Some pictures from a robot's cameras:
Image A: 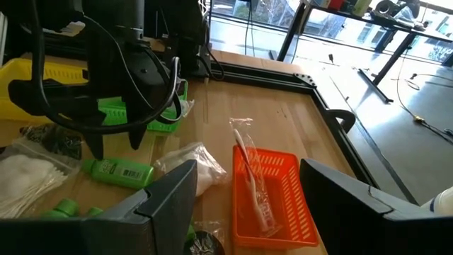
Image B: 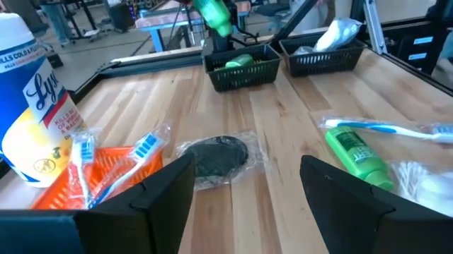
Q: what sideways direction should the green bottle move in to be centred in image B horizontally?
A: Left
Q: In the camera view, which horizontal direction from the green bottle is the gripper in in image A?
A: Right
